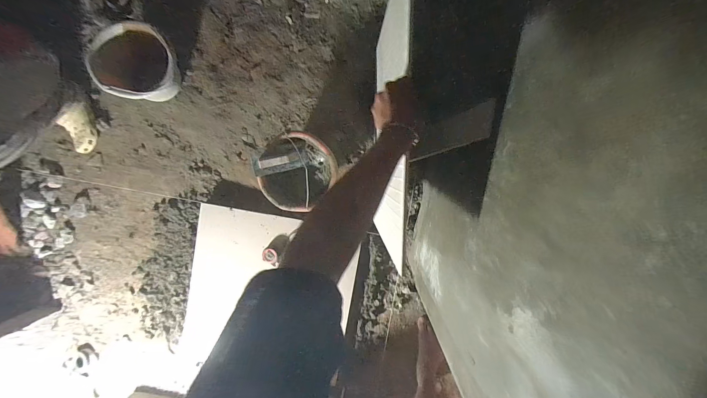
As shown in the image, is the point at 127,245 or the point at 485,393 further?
the point at 127,245

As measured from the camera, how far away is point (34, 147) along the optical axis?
3.273ft

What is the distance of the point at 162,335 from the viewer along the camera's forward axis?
1.185 m

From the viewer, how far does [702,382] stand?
0.571 feet

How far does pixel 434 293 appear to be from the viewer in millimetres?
719

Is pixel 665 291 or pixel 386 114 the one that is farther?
pixel 386 114

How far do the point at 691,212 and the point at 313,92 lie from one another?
103.3 centimetres

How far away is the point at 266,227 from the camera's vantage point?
44.07 inches

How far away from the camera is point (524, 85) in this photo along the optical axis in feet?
1.507

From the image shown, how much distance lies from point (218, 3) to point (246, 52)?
0.626 feet

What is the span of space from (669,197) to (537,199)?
6.28 inches

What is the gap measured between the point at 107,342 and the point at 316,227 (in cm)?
97.2

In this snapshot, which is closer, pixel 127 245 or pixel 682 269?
pixel 682 269

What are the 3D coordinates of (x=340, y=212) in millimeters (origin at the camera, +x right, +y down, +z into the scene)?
(-46, 48, 1054)

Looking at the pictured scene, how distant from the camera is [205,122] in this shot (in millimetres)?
1102

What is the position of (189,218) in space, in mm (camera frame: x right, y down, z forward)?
(-612, 73, 1129)

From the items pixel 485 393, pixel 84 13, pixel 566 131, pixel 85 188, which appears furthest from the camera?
pixel 85 188

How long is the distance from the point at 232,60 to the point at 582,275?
1166 mm

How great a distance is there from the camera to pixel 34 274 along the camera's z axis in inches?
46.16

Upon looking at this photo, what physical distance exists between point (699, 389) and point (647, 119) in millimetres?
192

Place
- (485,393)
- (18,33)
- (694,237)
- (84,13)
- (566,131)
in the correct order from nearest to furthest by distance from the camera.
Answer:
(694,237), (566,131), (485,393), (18,33), (84,13)

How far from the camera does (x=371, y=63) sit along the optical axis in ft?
3.496

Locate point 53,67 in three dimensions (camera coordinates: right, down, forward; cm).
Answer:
(-97.4, -42.8, 98.7)
